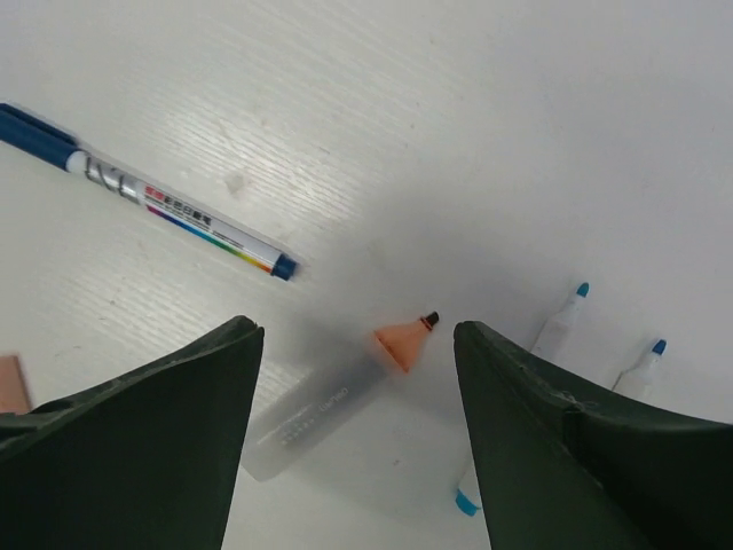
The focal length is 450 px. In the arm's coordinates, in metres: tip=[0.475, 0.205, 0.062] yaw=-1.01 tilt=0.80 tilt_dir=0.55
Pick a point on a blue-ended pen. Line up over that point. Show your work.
Blue-ended pen: at (26, 132)
Going straight down, the gripper lands at: (356, 308)
Gap right in the image ≈ -0.131 m
Gap up in the image ≈ 0.071 m
Image right, in the arm's axes = (cos(yaw), sin(yaw)) = (cos(-1.01), sin(-1.01)) = (0.532, -0.847)
Image up, in the arm's axes = (-sin(yaw), cos(yaw)) = (0.847, 0.532)
Move = gap right × image right + gap up × image up = -0.131 × (0.532, -0.847) + 0.071 × (0.847, 0.532) = (-0.010, 0.149) m
Goal = tip + move = (0.475, 0.205) + (-0.010, 0.149) = (0.465, 0.354) m
Distance to move = √((-0.010)² + 0.149²) = 0.149 m
Lined up before the move (within 0.02 m)? 0.149 ≥ 0.02, so no
